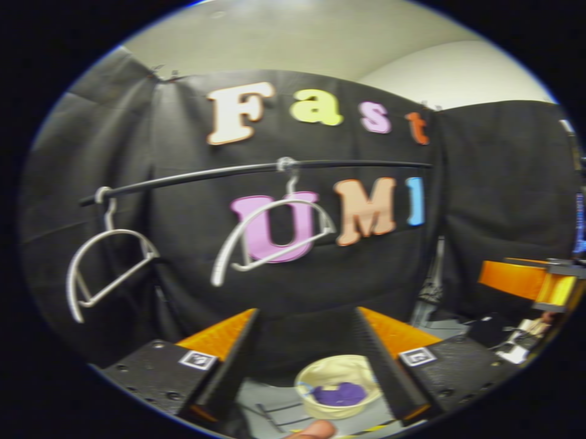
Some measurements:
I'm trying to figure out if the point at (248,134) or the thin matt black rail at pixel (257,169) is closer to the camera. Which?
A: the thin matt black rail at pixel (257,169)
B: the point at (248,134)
A
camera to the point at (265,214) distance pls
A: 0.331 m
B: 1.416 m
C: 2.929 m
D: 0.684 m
D
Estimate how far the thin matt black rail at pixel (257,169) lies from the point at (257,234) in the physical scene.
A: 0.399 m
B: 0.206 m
A
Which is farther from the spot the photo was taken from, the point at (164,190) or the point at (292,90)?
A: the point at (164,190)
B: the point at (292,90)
B
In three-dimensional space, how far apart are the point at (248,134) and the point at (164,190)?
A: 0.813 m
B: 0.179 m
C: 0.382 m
C
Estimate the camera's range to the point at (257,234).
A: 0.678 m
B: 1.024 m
A
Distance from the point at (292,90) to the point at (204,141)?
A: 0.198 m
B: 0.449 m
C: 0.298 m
B
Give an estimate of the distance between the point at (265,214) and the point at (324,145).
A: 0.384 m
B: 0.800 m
A
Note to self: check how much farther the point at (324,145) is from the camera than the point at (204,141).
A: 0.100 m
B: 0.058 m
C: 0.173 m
A
